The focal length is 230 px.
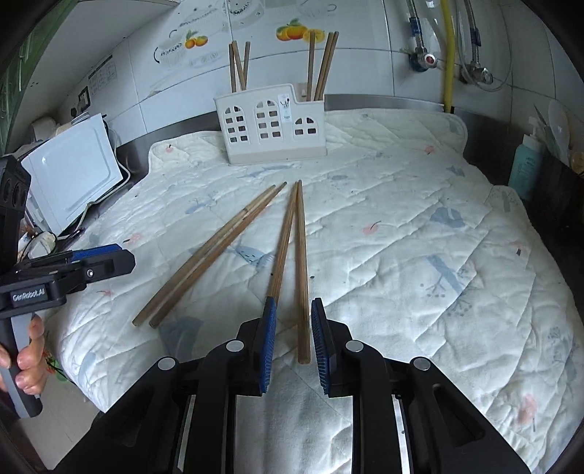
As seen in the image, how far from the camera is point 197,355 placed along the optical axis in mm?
127

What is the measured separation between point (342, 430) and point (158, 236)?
0.275m

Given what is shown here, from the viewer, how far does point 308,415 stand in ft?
0.306

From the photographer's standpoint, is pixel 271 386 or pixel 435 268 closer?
pixel 271 386

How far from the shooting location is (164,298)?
0.555ft

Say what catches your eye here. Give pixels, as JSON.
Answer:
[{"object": "yellow hose", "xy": [449, 54]}, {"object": "white appliance", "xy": [72, 171]}, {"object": "teal bottle", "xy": [526, 163]}]

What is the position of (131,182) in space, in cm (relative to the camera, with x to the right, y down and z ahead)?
(-49.6, -20.6, 55.0)

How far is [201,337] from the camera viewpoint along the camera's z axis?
0.452 ft

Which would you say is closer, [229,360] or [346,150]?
[229,360]

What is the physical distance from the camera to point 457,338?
0.108 meters

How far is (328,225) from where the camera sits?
0.217 metres

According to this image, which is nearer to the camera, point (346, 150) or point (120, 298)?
point (120, 298)

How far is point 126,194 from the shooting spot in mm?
426

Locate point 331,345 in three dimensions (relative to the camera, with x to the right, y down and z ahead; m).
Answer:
(0.016, 0.037, 0.080)

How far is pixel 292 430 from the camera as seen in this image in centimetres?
8.7

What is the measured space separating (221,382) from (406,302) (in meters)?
0.129

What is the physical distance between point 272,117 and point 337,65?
193 millimetres

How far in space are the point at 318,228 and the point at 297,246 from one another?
0.032 meters
